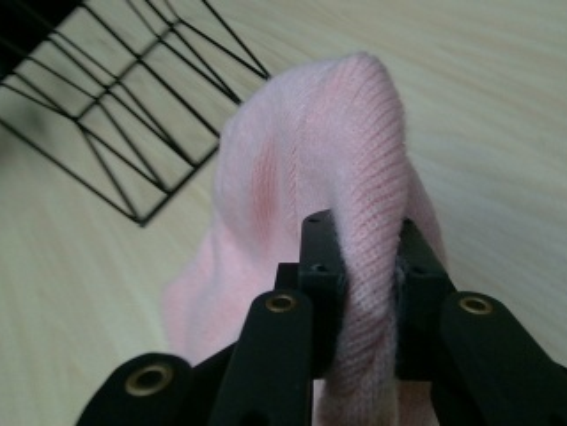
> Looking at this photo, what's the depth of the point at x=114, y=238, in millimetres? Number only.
331
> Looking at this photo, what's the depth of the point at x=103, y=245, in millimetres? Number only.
333
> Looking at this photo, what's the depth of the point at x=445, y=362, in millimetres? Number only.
60
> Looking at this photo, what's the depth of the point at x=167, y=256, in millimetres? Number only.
298
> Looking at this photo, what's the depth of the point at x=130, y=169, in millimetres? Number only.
359
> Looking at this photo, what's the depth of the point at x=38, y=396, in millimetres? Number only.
298
